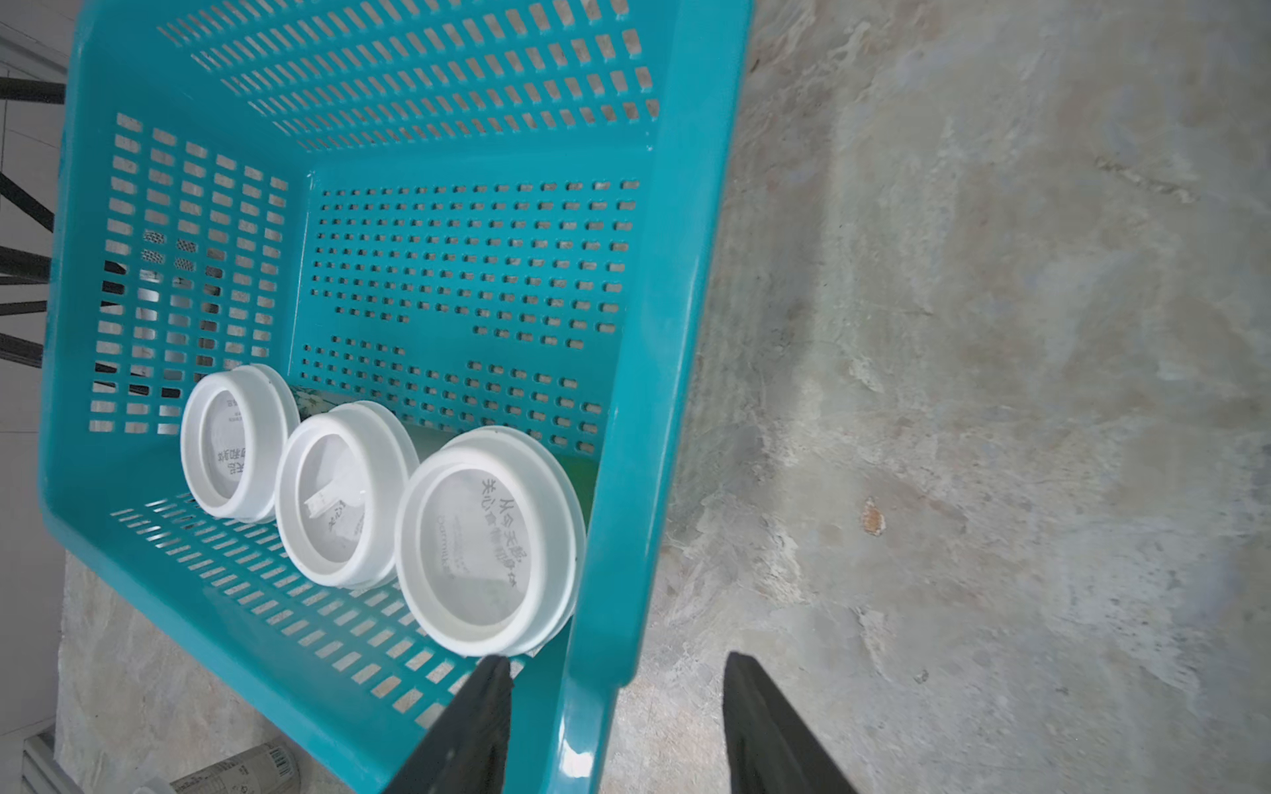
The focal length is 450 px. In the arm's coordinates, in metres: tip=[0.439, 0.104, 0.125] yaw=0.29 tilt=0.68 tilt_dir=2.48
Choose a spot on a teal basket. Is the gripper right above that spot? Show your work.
Teal basket: pixel (399, 200)
Where the gripper would land: (624, 666)
Gap right in the picture ~ -0.200 m
Gap up in the picture ~ 0.189 m
Picture right, in the arm's axes = (cos(yaw), sin(yaw)) = (cos(0.29), sin(0.29)) = (0.958, 0.286)
Picture up, in the arm's axes = (-sin(yaw), cos(yaw)) = (-0.286, 0.958)
Move = gap right * picture right + gap up * picture up = -0.200 * (0.958, 0.286) + 0.189 * (-0.286, 0.958) = (-0.246, 0.124) m
New position = tip + move = (0.439, 0.104) + (-0.246, 0.124) = (0.193, 0.228) m
Distance to move = sqrt((-0.246)**2 + 0.124**2) = 0.275 m
Lined up (within 0.02 m)? 0.275 >= 0.02, so no
